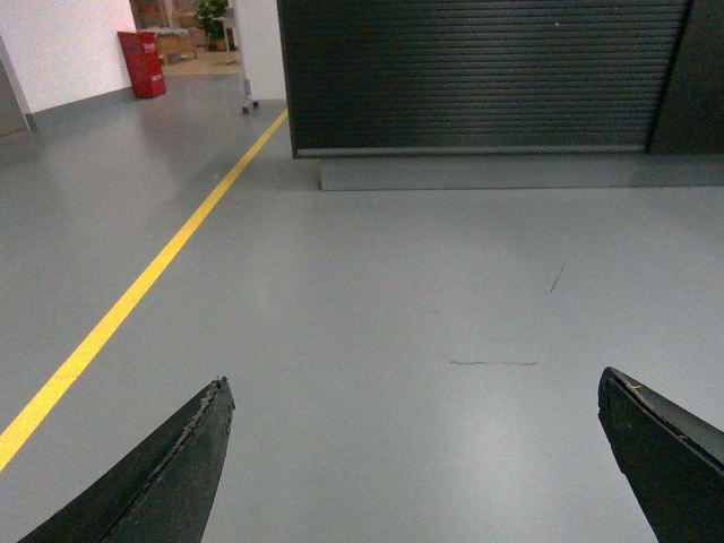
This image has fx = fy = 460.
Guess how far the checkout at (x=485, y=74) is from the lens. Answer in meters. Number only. 1.60
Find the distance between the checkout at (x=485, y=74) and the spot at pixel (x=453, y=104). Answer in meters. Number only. 0.15
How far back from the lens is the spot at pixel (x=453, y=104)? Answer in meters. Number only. 1.65
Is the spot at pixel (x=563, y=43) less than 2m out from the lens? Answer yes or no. Yes.
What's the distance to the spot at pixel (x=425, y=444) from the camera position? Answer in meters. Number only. 0.81
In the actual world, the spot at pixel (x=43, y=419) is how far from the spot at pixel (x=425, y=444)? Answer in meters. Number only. 0.74
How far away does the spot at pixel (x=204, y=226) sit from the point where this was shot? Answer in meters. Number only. 1.61
